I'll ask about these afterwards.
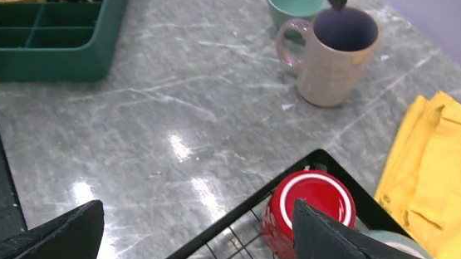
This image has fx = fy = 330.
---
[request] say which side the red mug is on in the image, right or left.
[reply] Right.
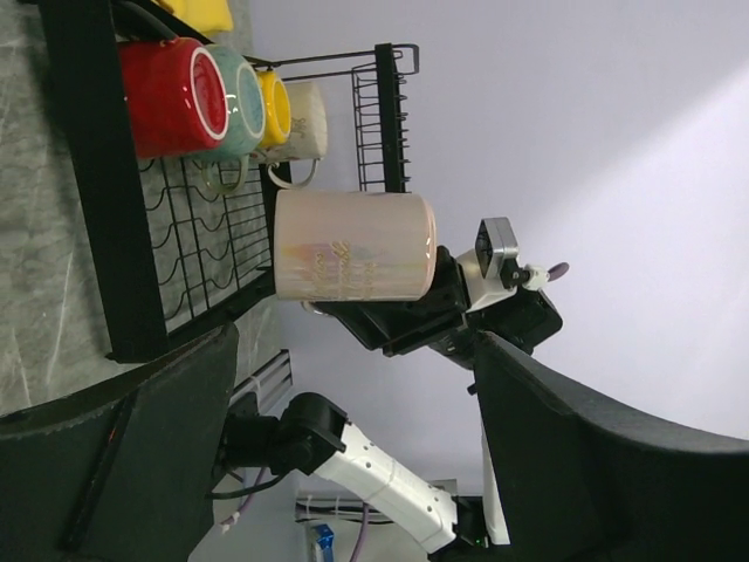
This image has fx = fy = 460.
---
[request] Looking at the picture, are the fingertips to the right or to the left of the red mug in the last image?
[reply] Right.
